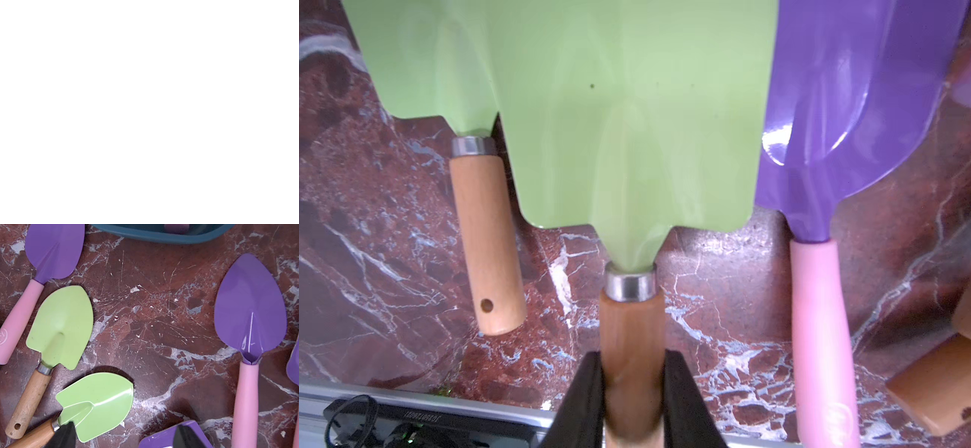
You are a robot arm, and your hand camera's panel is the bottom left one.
the spot at pixel <213, 266> vs the spot at pixel <230, 225> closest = spot at pixel <230, 225>
which nearer the spot at pixel <55, 259> vs the green shovel at <96, 404> = spot at pixel <55, 259>
the spot at pixel <9, 268> depth value (cm) = 24.5
